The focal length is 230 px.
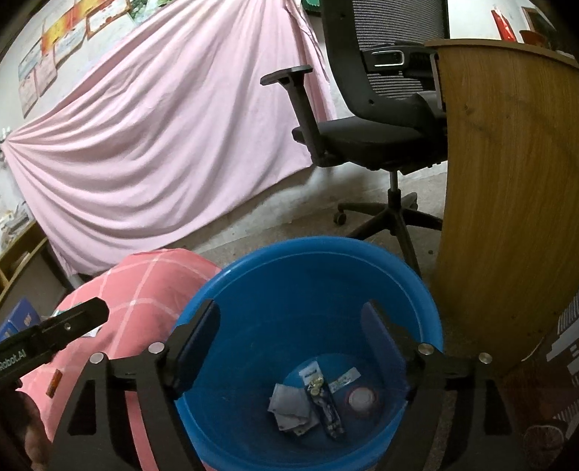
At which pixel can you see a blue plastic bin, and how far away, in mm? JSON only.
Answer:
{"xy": [276, 276], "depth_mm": 286}

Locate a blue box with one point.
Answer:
(15,322)

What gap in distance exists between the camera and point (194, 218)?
1.023m

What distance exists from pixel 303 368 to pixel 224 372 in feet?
0.612

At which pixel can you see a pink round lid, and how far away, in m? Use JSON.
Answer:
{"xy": [361, 397], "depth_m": 0.289}

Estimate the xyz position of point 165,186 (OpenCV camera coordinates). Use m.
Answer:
(-0.557, -0.224, 0.900)

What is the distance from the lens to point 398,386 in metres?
0.062

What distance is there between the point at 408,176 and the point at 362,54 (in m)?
1.001

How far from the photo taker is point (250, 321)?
0.295 m

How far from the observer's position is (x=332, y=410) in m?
0.290

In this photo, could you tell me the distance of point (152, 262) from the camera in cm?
29.2

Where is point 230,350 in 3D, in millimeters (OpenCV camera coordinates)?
(-78, 151, 267)

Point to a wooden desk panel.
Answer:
(512,180)

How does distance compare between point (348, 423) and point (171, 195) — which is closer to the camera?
point (348, 423)

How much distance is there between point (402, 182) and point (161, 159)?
1.262 m

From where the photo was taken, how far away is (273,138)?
923 mm

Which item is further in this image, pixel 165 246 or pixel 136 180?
pixel 165 246

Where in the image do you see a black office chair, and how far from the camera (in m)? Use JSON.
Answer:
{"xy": [375, 106], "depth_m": 0.357}

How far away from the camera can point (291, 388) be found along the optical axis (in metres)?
0.326

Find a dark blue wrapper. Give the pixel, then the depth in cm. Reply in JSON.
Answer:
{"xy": [324, 396], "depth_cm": 31.5}

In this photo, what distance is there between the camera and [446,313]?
524mm

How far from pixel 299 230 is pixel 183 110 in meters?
0.775
